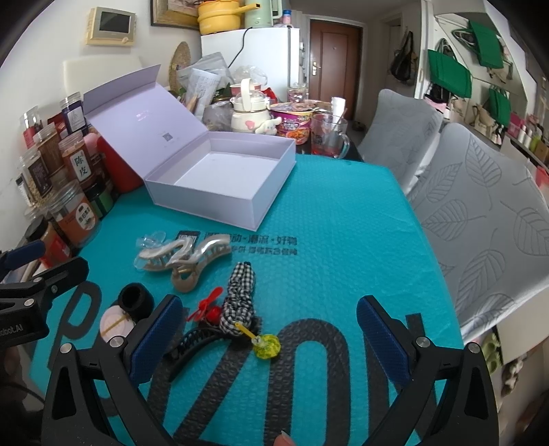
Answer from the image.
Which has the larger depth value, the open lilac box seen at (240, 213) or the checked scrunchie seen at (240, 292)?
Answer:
open lilac box
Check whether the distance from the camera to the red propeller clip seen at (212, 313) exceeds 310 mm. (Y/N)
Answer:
N
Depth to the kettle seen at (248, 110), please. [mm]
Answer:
417
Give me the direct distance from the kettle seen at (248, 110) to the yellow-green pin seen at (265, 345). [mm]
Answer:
454
